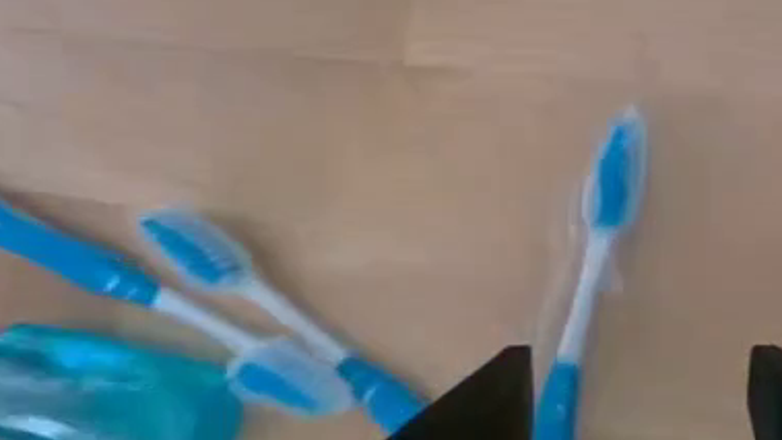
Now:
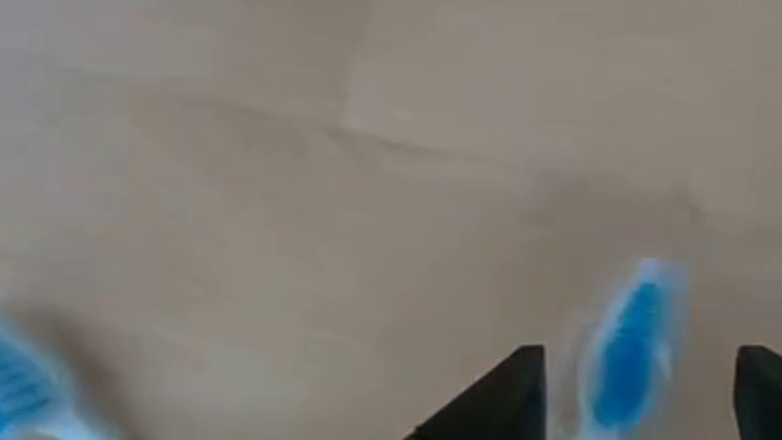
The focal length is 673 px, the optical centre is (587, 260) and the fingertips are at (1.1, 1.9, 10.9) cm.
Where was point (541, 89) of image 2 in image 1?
[543, 10]
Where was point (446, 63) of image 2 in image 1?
[473, 4]
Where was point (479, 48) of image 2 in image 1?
out of view
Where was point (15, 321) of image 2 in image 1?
[210, 218]
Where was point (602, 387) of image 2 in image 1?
[598, 201]
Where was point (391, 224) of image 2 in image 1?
[448, 125]
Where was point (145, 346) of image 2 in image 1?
[295, 230]
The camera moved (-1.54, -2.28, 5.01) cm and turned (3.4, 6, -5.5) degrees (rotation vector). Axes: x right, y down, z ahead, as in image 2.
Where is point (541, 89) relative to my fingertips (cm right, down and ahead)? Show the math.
In image 1: (543, 10)
Lens distortion: small
Corrected for the turn = (543, 10) rotated by (-3.4, -6, 5.5) degrees = (495, 46)
Shift in x = 495 - 541 = -46 px
Pixels from centre = 495 - 587 = -92 px
Depth = (focal length * move right - pixels from centre * move ahead) / shift = (673 * (-1.54) - (-92) * 5.01) / (-46) = (-1036.42 - (-460.92)) / (-46) = -575.5 / (-46) = 12.5 cm
Right of the camera = (x - centre x) * depth / focal length = (541 - 587) * 12.5 / 673 = -0.9 cm
Down from the camera = (y - centre y) * depth / focal length = (89 - 260) * 12.5 / 673 = -3.2 cm
From the fingertips = (right, down, depth) - fingertips = (-0.9, -3.2, 12.5) - (1.1, 1.9, 10.9) = (-2.0, -5.1, 1.6) cm
Would closing now pinch that exact spot? no
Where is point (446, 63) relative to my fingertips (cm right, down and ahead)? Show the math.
In image 1: (473, 4)
Lens distortion: small
Corrected for the turn = (473, 4) rotated by (-3.4, -6, 5.5) degrees = (426, 31)
Shift in y = 31 - 63 = -32 px
Pixels from centre = 31 - 260 = -229 px
Depth = (focal length * move down - pixels from centre * move ahead) / shift = (673 * (-2.28) - (-229) * 5.01) / (-32) = (-1534.44 - (-1147.29)) / (-32) = -387.15 / (-32) = 12.1 cm
Right of the camera = (x - centre x) * depth / focal length = (446 - 587) * 12.1 / 673 = -2.5 cm
Down from the camera = (y - centre y) * depth / focal length = (63 - 260) * 12.1 / 673 = -3.5 cm
From the fingertips = (right, down, depth) - fingertips = (-2.5, -3.5, 12.1) - (1.1, 1.9, 10.9) = (-3.6, -5.4, 1.2) cm
Would closing now pinch that exact spot? no
